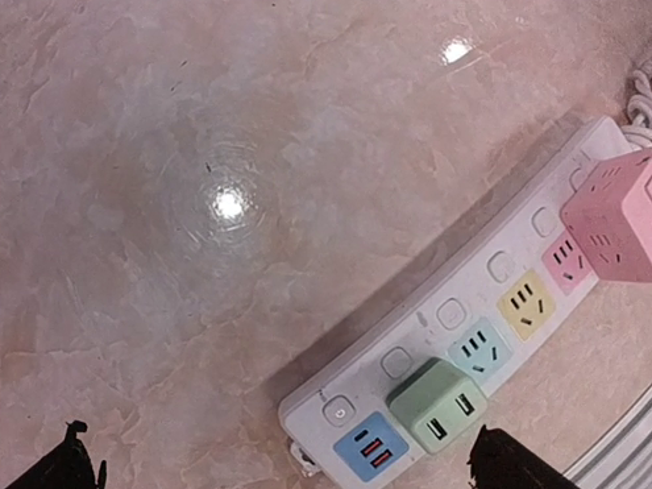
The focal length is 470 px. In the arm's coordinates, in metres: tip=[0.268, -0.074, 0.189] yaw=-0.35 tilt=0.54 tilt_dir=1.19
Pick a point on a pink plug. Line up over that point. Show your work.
Pink plug: at (631, 216)
Where the gripper would land: (275, 343)
Gap right in the image ≈ 0.187 m
Gap up in the image ≈ 0.064 m
Image right, in the arm's axes = (cos(yaw), sin(yaw)) = (cos(-0.35), sin(-0.35)) = (0.939, -0.343)
Image up, in the arm's axes = (-sin(yaw), cos(yaw)) = (0.343, 0.939)
Move = gap right × image right + gap up × image up = 0.187 × (0.939, -0.343) + 0.064 × (0.343, 0.939) = (0.198, -0.004) m
Goal = tip + move = (0.268, -0.074) + (0.198, -0.004) = (0.466, -0.078) m
Length of the move = √(0.198² + (-0.004)²) = 0.198 m
Lined up before the move (within 0.02 m)? 0.198 ≥ 0.02, so no
